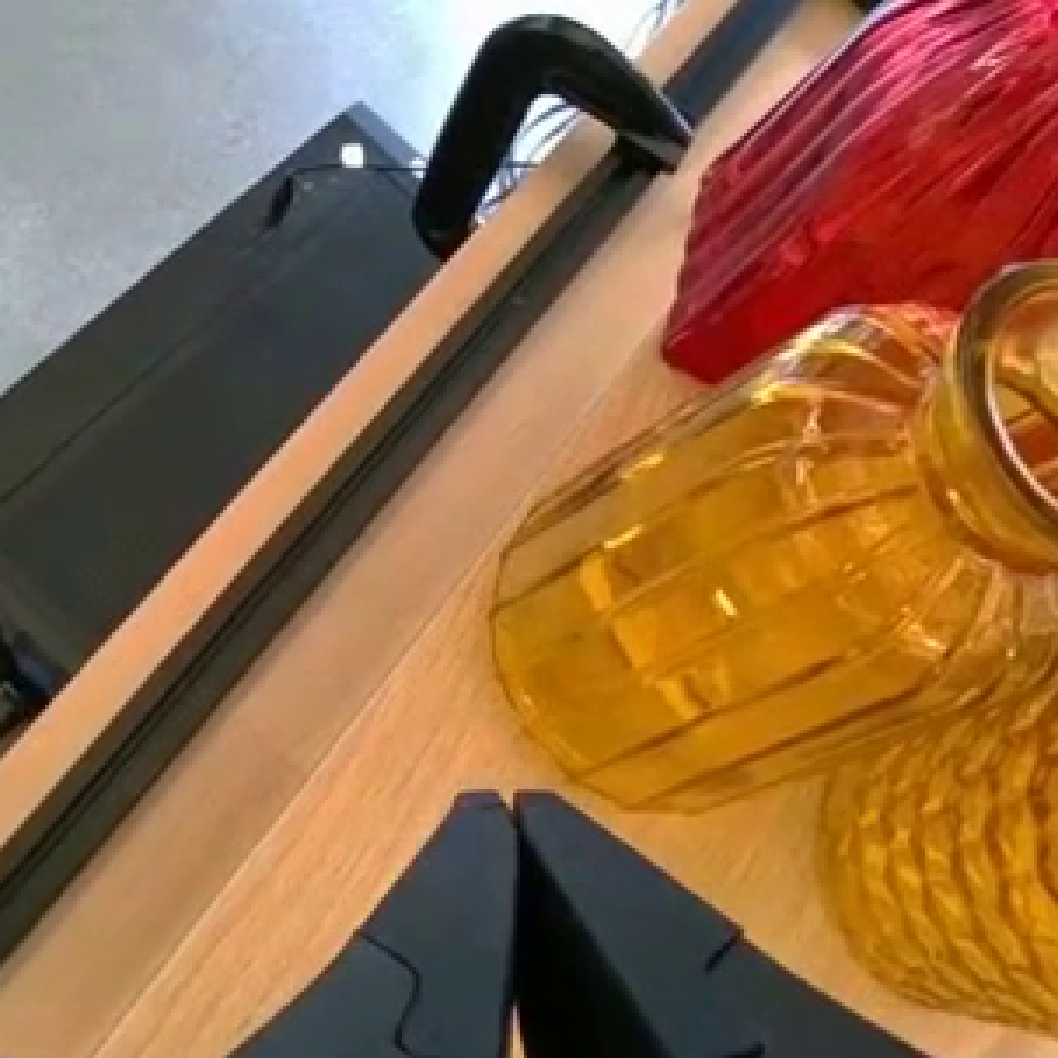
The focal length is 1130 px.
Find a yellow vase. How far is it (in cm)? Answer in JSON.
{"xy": [811, 574], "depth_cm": 14.3}
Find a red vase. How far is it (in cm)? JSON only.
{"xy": [934, 169], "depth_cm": 19.0}
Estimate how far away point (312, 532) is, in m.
0.358
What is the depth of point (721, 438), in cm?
15.4
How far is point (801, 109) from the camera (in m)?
0.217
